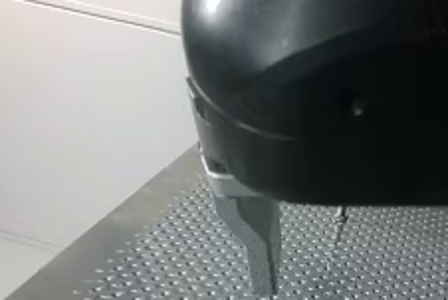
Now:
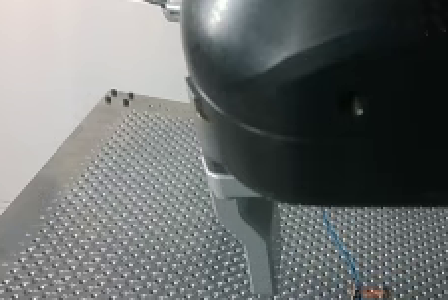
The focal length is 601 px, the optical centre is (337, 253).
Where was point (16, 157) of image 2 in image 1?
[100, 207]
